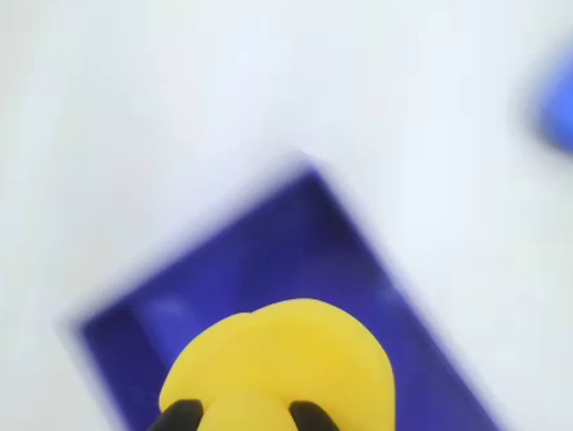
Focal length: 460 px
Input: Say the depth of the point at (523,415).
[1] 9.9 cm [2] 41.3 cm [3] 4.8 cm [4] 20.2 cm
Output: [4] 20.2 cm
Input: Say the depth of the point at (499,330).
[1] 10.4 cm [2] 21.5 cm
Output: [2] 21.5 cm
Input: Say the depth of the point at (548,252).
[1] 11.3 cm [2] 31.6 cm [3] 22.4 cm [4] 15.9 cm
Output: [3] 22.4 cm
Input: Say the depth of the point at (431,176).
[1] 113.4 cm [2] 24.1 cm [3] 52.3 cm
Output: [2] 24.1 cm
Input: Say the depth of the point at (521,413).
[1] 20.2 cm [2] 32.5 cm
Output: [1] 20.2 cm
